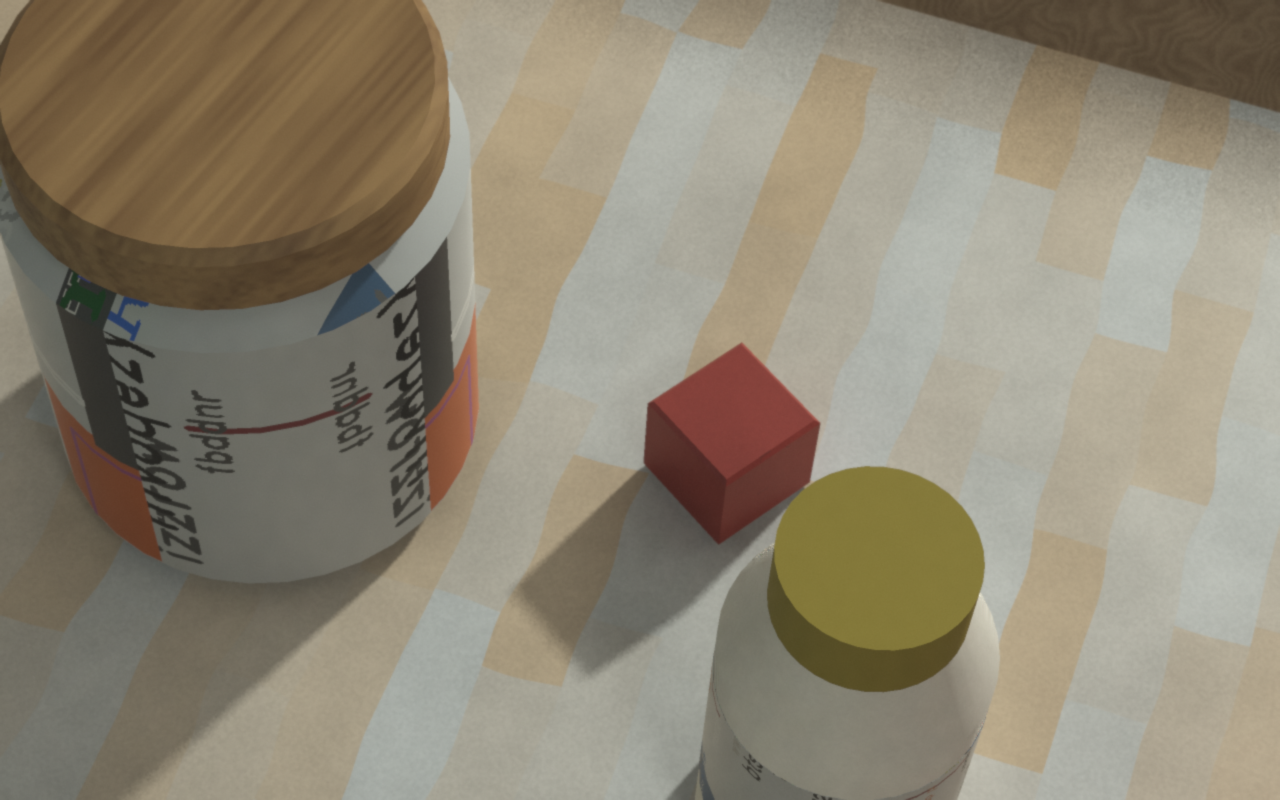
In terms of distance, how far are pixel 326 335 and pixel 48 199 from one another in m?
0.046

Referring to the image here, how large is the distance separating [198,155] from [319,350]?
0.116 feet

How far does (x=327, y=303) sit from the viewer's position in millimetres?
379

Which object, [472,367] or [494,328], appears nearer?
[472,367]

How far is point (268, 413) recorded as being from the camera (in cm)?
39.3

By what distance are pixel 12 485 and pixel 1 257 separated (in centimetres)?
5.3

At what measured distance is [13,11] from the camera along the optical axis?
1.695 ft

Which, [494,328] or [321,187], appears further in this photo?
[494,328]

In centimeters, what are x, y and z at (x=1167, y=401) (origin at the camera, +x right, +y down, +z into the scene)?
(10.1, 0.0, 47.3)

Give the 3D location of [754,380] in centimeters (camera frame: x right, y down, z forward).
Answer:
(2.1, -0.4, 44.6)

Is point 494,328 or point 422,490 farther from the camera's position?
point 494,328

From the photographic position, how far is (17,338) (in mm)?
472

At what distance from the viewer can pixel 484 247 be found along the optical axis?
0.487 meters

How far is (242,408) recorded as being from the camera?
1.281 ft

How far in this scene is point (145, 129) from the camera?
375 millimetres

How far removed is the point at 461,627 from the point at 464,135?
93mm

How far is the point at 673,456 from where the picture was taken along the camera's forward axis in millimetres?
447
